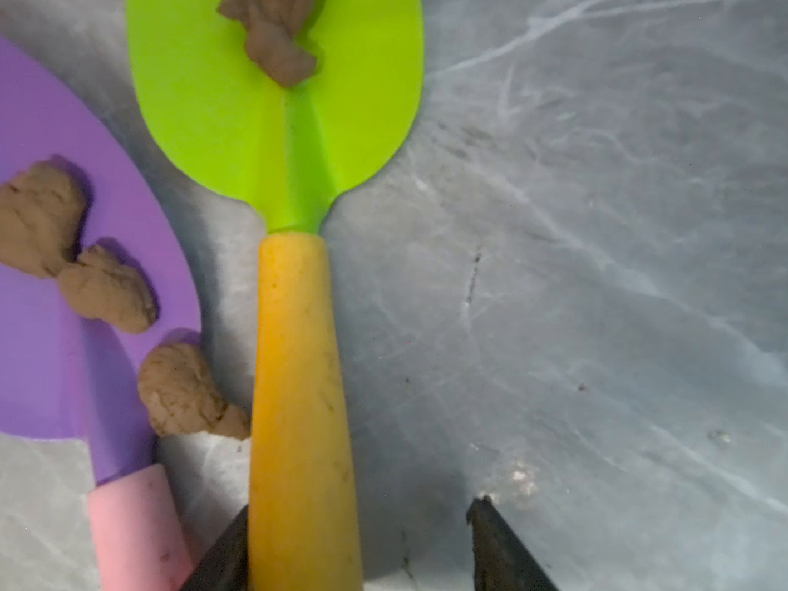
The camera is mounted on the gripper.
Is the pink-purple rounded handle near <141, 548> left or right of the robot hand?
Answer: left
